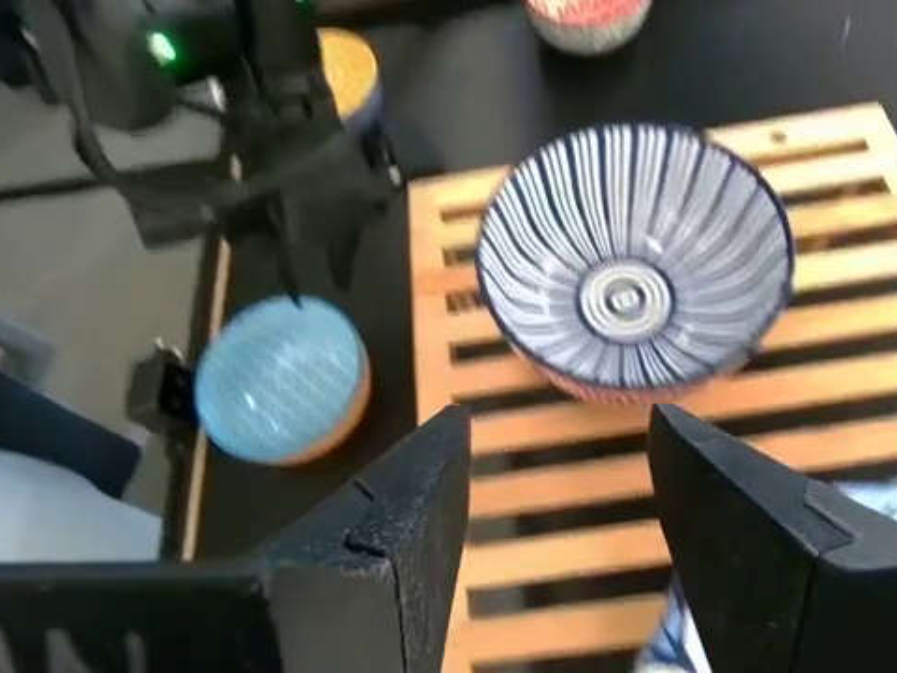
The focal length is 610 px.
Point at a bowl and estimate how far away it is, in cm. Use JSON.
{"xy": [284, 365], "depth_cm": 44.2}
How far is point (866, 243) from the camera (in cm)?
28.1
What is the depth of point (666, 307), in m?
0.259
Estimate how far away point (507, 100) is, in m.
0.560
